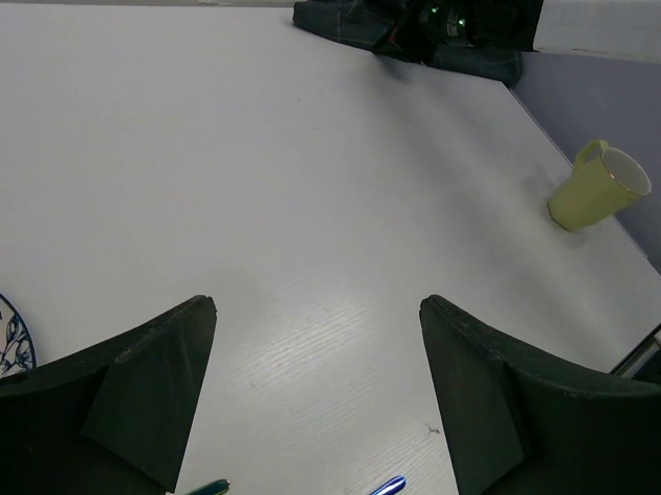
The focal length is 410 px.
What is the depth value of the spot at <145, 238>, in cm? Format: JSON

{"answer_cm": 38.9}

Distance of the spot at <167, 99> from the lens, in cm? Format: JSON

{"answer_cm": 47.7}

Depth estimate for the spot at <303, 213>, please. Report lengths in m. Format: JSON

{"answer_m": 0.467}

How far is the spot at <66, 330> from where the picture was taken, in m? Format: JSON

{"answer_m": 0.328}

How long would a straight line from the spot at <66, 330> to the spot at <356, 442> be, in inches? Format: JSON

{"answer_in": 10.4}

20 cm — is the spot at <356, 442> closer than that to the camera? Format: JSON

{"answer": false}

